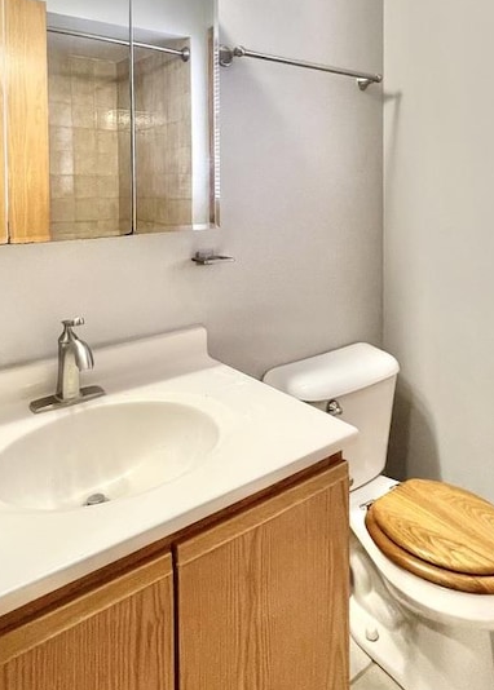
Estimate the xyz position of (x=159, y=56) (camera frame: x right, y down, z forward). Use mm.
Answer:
(-208, -686, 1181)

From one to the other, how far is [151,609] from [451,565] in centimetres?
74

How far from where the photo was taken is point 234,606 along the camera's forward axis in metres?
0.91

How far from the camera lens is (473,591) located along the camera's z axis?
1.23m

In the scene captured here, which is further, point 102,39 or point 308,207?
point 308,207

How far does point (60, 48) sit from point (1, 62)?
0.13 m

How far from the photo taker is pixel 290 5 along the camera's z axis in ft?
4.64

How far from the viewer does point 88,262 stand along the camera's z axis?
1.21 m

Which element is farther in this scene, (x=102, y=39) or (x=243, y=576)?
(x=102, y=39)

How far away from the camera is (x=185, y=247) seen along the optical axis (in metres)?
1.35

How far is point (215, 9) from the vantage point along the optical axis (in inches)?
47.6

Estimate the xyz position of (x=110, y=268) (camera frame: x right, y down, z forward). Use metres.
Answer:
(-0.32, -0.19, 1.24)

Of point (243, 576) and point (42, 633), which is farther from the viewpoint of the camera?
point (243, 576)

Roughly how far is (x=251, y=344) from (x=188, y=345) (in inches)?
9.5

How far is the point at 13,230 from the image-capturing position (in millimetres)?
1069

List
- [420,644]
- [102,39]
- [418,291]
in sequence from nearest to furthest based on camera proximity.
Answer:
[102,39] → [420,644] → [418,291]

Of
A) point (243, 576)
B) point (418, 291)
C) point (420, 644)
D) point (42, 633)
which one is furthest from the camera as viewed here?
point (418, 291)

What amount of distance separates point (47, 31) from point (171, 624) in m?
1.10

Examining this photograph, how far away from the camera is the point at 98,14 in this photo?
1.08 m

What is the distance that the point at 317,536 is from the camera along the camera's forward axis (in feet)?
3.27

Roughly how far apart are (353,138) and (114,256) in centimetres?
92

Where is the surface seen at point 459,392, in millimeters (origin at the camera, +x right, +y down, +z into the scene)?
(683, 139, 1758)

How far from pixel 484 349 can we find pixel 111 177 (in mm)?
1206
